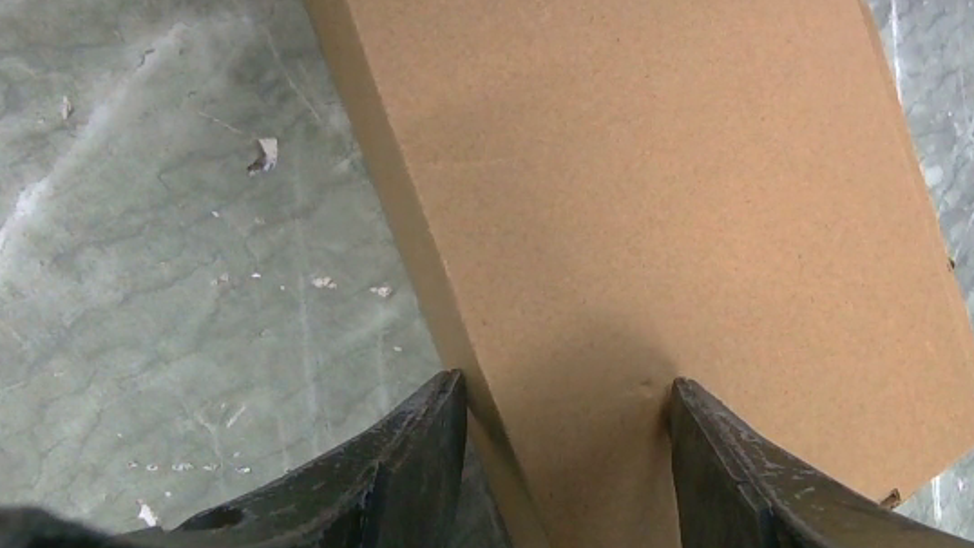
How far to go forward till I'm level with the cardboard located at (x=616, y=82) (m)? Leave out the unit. 0.051
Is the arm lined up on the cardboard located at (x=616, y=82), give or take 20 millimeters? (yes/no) No
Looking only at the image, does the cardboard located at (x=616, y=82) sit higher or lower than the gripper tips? Higher
